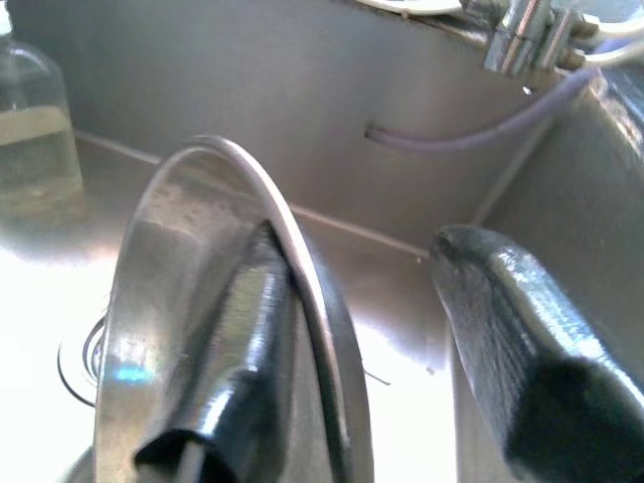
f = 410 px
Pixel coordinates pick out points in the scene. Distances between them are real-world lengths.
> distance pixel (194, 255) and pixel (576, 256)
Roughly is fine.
22 centimetres.
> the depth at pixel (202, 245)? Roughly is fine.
18 centimetres.
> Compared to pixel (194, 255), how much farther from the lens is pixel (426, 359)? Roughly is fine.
18 centimetres.
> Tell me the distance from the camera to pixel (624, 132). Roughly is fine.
24 centimetres.
